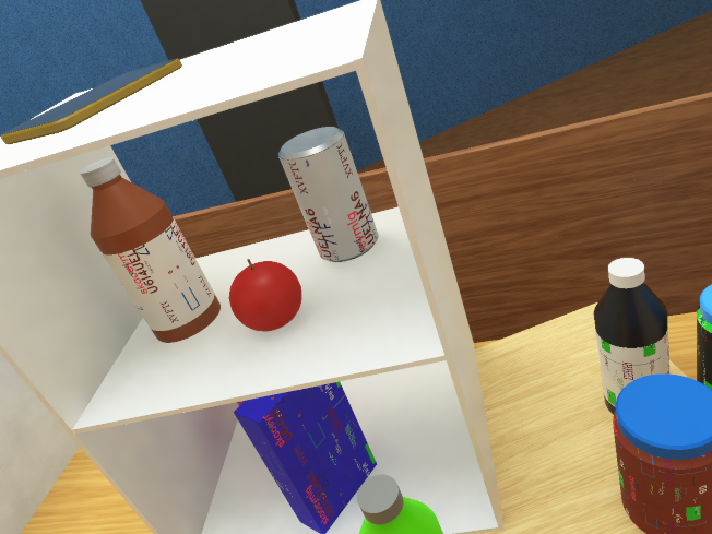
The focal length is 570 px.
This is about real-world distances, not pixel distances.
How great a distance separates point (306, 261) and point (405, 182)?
248mm

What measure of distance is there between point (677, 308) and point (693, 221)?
0.194m

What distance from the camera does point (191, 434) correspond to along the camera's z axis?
64.9cm

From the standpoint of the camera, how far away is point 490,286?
1119 mm

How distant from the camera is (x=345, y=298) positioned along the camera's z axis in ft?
1.697

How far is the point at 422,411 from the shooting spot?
667mm

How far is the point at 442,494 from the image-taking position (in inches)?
22.31

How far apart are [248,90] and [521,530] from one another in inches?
17.55

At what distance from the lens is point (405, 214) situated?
35.2 centimetres

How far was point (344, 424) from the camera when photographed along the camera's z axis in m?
0.573

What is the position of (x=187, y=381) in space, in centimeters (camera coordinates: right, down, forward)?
(-14.4, 9.8, 48.8)

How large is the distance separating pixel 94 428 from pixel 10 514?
35.7 centimetres

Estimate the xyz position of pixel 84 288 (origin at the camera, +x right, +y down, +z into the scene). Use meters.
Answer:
(-0.252, 0.020, 0.536)

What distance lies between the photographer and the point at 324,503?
56.5cm

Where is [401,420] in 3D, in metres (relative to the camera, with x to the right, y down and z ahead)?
(0.054, 0.181, 0.665)

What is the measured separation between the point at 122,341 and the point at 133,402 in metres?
0.103

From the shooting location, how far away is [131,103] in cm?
42.4

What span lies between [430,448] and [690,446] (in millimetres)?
280

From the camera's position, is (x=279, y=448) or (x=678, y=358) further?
(x=678, y=358)
